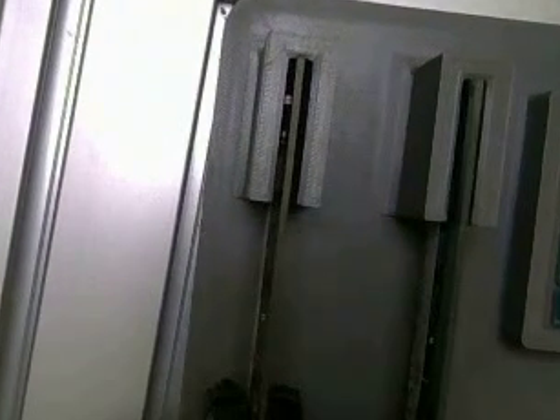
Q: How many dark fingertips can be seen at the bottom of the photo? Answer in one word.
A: Two
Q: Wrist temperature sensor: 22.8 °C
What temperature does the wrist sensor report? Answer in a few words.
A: 22.8 °C
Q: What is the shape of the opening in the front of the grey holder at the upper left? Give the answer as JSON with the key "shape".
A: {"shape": "narrow rectangle"}
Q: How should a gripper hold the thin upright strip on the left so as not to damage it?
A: Gently, by its edges
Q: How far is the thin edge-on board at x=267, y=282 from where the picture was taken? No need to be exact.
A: 17 cm
